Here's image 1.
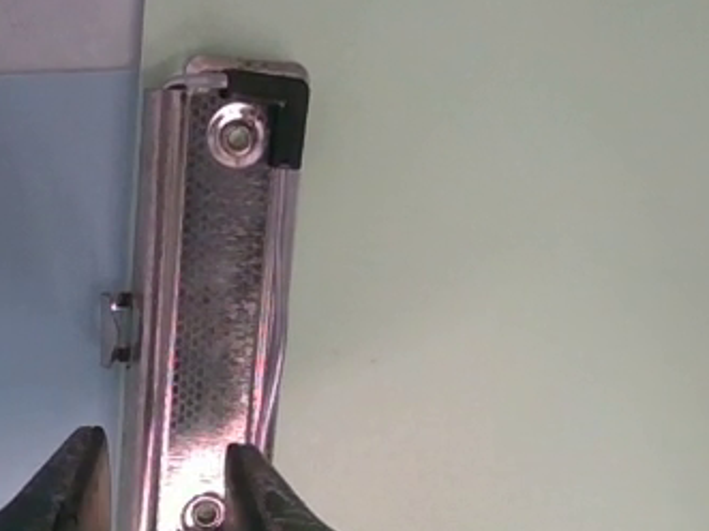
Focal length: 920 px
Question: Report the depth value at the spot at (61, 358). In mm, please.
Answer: Approximately 167mm.

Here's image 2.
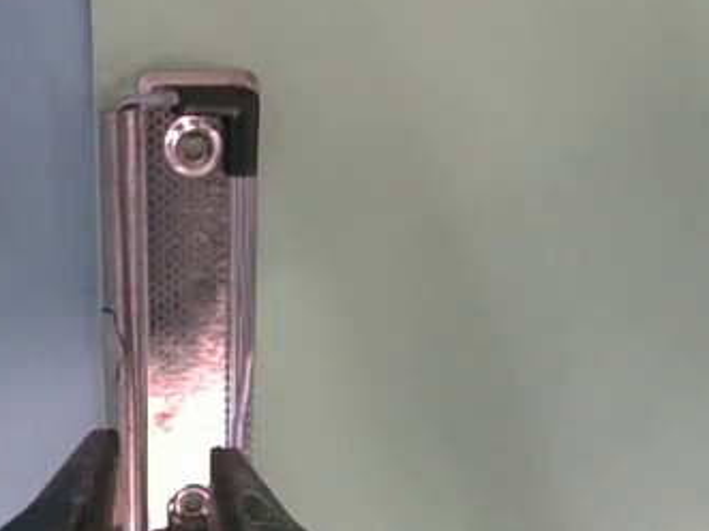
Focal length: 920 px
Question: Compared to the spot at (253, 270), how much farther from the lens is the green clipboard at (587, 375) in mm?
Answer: Approximately 35mm.

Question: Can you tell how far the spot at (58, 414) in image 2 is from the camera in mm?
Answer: Approximately 176mm.

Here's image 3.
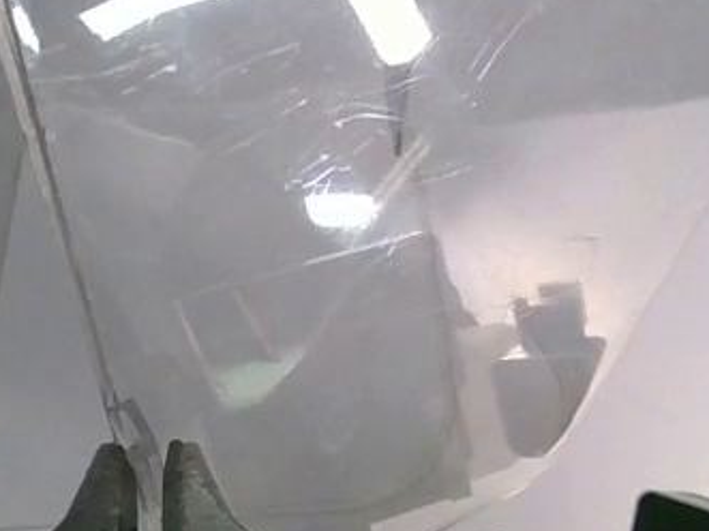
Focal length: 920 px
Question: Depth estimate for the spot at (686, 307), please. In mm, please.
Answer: Approximately 545mm.

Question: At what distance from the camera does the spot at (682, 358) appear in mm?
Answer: Approximately 545mm.

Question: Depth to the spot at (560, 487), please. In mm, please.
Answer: Approximately 535mm.

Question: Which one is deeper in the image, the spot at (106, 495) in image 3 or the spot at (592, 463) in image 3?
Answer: The spot at (592, 463) in image 3.

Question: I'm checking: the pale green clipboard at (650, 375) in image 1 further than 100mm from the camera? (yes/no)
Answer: Yes.

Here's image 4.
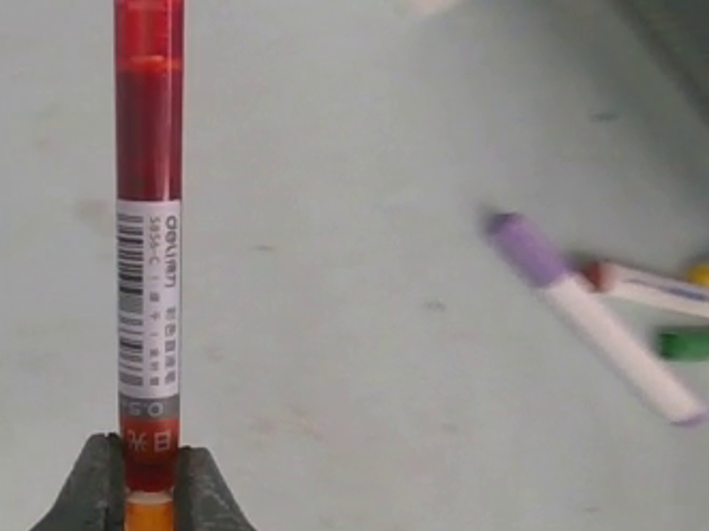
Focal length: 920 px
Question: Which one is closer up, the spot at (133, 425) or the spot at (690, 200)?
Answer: The spot at (133, 425).

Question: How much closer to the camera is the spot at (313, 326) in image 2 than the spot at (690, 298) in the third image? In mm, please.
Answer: 354mm.

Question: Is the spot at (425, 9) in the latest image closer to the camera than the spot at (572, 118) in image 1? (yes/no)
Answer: No.

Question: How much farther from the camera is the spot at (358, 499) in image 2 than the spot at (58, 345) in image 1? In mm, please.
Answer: 35mm.

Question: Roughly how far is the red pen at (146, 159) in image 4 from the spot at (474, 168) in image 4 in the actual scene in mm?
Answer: Approximately 234mm.

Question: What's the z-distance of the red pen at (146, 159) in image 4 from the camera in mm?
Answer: Approximately 127mm.

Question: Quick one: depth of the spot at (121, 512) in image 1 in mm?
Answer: Approximately 173mm.

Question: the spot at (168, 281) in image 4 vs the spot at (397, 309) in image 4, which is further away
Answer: The spot at (397, 309) in image 4.

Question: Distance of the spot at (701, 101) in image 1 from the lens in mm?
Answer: Approximately 199mm.

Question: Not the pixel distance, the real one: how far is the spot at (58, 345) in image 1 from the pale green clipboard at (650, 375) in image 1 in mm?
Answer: Approximately 122mm.

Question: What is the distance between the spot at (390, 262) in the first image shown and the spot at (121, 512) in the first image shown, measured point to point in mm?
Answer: Approximately 72mm.

